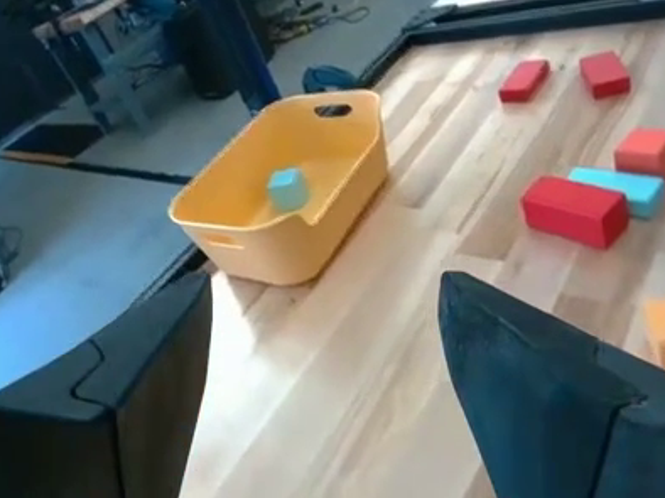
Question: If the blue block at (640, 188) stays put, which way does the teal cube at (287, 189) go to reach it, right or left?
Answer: Right

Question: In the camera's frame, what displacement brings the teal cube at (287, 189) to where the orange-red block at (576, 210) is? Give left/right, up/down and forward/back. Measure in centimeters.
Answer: 19.2cm right, 1.8cm down, 18.2cm back

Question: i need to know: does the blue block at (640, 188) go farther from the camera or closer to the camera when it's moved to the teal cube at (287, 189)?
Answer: Farther

